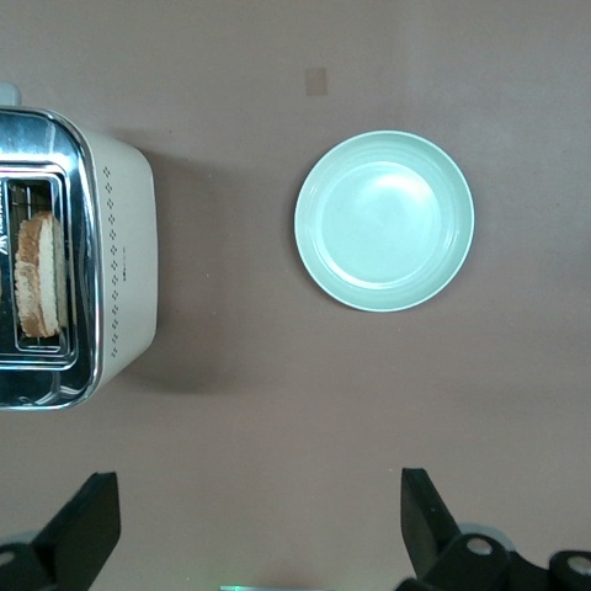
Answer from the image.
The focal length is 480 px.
**If the robot's leftward approach in the camera view was meant to end in line with the beige toaster, which error did it make, overshot or stopped short?**
stopped short

**Suppose someone pokes the beige toaster so it slides left in the picture; does it go away from the centre or toward the centre of the frame?**
away from the centre

